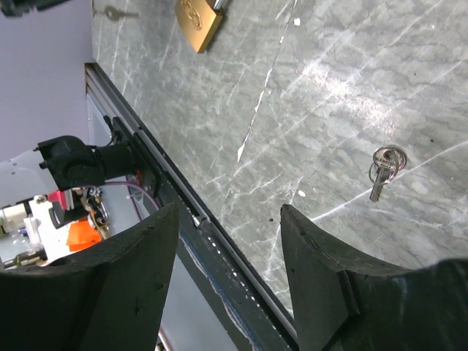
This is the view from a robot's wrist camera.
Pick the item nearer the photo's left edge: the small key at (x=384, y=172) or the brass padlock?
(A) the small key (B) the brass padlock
B
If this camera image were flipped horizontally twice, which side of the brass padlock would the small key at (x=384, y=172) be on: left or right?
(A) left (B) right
B
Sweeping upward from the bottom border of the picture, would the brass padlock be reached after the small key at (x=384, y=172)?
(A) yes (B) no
A
